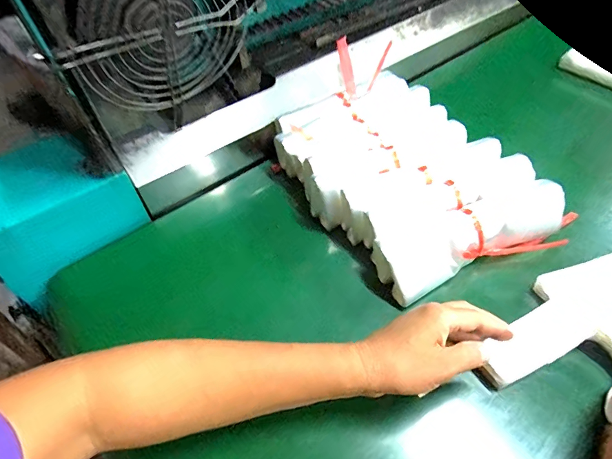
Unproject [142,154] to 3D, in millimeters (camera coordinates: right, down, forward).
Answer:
(-192, -88, 457)

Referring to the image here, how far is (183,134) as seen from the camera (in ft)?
1.56

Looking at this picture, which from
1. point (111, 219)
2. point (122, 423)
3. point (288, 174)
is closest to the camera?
point (122, 423)

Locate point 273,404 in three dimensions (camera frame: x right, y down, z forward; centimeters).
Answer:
(-2.4, 13.0, 28.9)

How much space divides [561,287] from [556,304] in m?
0.02

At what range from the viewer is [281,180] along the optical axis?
0.53 m

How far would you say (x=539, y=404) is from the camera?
1.099 ft

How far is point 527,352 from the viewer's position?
349 mm

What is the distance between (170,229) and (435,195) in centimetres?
32.5

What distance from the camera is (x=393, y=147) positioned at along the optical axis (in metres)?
0.46

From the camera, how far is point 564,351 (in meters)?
0.35

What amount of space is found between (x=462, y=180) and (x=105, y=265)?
0.44m

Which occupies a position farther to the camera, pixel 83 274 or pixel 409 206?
pixel 83 274

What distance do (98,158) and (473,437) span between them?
0.47m

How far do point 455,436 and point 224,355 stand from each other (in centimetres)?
20.5

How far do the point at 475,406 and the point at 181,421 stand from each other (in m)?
0.24

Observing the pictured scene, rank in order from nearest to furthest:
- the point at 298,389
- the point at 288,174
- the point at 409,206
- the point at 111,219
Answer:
the point at 298,389, the point at 409,206, the point at 111,219, the point at 288,174

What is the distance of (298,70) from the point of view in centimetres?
53.2

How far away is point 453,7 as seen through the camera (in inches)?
25.30

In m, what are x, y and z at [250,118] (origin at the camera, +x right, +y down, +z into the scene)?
(-0.072, -0.145, 0.508)

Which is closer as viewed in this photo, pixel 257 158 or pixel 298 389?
pixel 298 389

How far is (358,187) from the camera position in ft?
1.41

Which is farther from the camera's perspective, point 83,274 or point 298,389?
point 83,274
